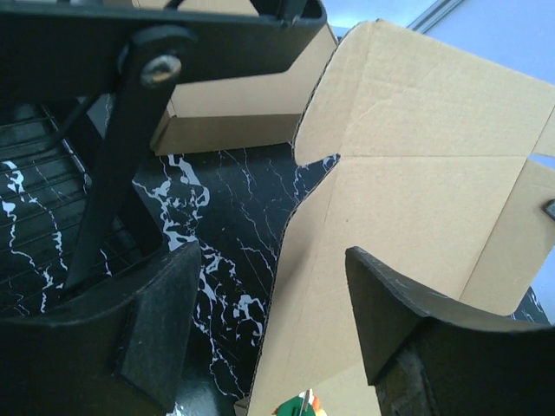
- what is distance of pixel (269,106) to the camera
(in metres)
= 0.329
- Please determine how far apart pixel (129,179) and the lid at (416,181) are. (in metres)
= 0.178
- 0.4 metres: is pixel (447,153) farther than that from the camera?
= nope
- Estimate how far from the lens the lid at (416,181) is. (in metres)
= 0.214
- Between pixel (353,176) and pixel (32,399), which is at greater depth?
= pixel (353,176)
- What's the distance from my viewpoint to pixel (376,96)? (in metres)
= 0.157
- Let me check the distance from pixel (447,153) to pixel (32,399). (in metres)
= 0.235
